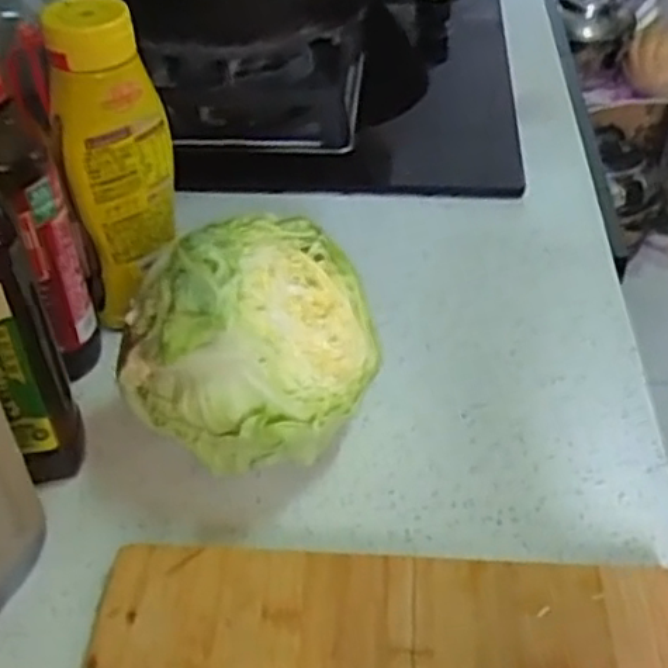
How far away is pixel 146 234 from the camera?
0.609 m

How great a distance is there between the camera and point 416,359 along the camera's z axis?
2.000 ft

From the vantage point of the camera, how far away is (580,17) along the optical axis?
2.033m

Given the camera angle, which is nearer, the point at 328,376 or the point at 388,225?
the point at 328,376

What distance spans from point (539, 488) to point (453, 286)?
209 mm

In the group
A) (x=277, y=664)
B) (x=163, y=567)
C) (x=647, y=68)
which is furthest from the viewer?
(x=647, y=68)

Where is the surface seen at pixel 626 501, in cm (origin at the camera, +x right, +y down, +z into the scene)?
(17.2, 9.9, 52.1)

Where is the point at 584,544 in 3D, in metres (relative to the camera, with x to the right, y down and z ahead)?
(0.142, 0.120, 0.499)

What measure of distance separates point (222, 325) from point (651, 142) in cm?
184.9

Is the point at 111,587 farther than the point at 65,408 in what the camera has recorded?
No

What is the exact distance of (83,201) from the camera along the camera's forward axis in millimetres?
578

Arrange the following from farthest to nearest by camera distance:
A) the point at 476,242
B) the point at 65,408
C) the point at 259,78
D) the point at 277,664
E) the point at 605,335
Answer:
the point at 259,78
the point at 476,242
the point at 605,335
the point at 65,408
the point at 277,664

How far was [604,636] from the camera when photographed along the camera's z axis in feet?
1.456

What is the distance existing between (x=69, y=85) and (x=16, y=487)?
0.242 meters

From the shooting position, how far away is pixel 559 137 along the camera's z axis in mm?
853

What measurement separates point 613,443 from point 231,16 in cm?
43.7

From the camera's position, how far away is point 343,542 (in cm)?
50.0

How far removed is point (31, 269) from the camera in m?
0.534

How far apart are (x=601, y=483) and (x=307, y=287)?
0.694 ft

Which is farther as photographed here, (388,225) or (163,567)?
(388,225)

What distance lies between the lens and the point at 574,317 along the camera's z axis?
0.646m

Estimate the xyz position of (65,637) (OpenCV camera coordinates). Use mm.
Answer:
(-145, 164, 461)

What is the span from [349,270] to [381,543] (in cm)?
16.8
